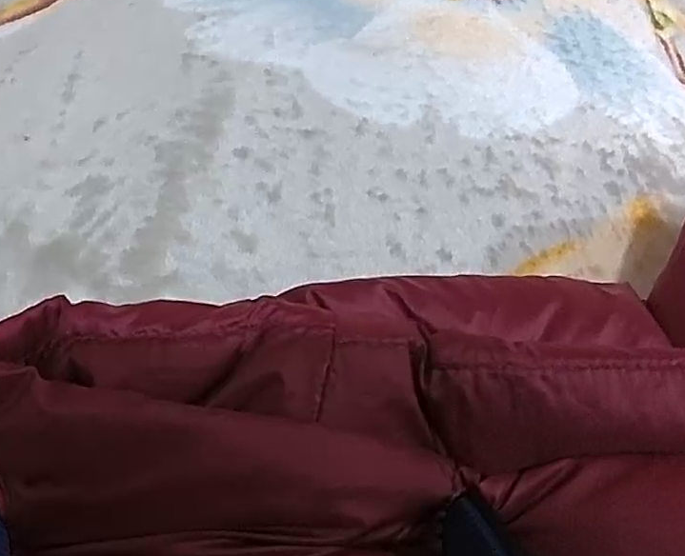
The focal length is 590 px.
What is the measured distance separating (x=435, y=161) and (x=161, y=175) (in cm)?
8.6

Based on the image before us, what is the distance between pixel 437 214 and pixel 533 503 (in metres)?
0.089

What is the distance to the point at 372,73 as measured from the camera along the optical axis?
21.1 centimetres

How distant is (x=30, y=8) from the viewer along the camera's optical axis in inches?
9.06

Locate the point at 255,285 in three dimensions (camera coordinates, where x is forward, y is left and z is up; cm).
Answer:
(15.3, 2.3, -0.2)

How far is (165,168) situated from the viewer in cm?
17.6

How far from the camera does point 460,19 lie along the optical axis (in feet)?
0.775

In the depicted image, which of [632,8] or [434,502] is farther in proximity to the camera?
[632,8]

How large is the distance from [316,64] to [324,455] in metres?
0.155

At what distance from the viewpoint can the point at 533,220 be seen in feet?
0.572

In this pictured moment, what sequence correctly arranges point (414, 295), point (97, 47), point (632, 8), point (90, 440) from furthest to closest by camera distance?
point (632, 8) > point (97, 47) > point (414, 295) > point (90, 440)

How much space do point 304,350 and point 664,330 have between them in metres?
0.096

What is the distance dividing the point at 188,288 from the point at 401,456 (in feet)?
0.239

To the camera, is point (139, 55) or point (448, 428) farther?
point (139, 55)

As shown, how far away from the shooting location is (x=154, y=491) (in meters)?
0.101

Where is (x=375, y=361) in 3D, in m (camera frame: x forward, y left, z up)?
(0.113, -0.007, -0.016)

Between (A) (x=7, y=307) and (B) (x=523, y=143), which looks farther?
(B) (x=523, y=143)

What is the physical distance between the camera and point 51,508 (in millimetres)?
99

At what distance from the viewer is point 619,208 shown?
181 millimetres

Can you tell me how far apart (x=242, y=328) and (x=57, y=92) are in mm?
146

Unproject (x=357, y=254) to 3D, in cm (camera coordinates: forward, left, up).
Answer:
(16.1, -0.4, 0.6)

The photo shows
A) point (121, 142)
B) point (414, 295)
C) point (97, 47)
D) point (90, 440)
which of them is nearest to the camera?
point (90, 440)

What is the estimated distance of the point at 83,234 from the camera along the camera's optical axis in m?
0.158
